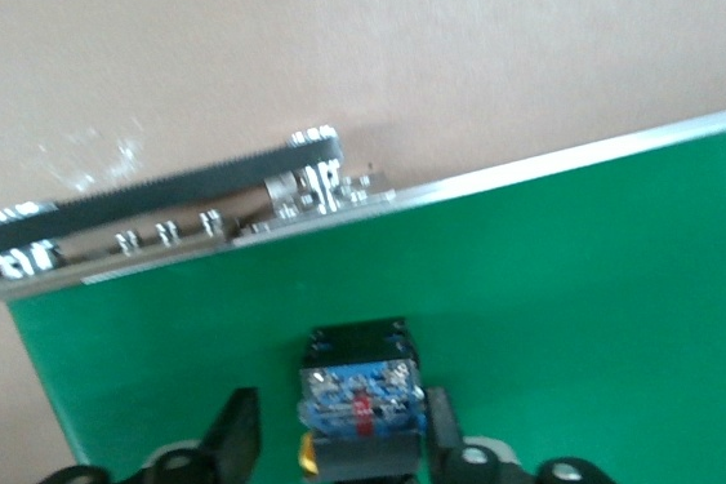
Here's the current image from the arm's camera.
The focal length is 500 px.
[request] Scanning the photo from the right edge inward, does the yellow-capped button at (308,453) show up later than the belt at (574,323)?
[reply] Yes.
[request] If I drag the belt at (574,323) straight away from the yellow-capped button at (308,453), which way does it move in the image, left or right?
[reply] Right.
